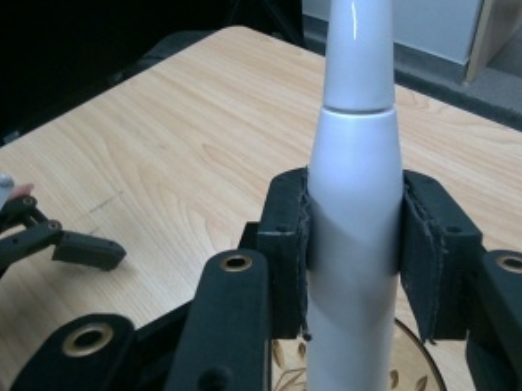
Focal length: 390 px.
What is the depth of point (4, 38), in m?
1.078
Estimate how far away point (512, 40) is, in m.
1.519
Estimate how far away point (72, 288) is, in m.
0.262
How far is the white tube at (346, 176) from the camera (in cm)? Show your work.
Real span ~ 2.1 cm
Edges: (310, 176), (401, 176)
Span in pixels = 401 - 310 = 91 px
Depth = focal length * real span / span in pixels = 390 * 2.1 / 91 = 9.0 cm
